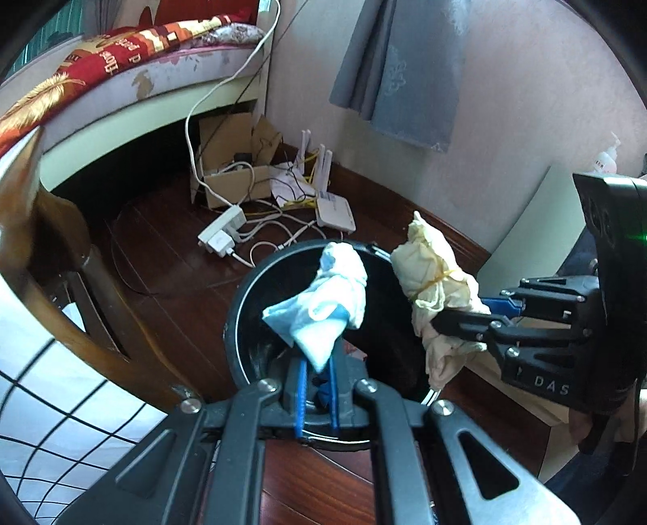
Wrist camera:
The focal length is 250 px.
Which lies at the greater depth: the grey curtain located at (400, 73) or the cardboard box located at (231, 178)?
the cardboard box
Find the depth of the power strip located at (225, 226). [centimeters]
57 centimeters
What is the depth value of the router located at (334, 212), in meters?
0.68 meters
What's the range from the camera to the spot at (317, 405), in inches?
15 inches
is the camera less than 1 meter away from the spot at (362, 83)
yes
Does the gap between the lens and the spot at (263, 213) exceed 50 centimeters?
yes
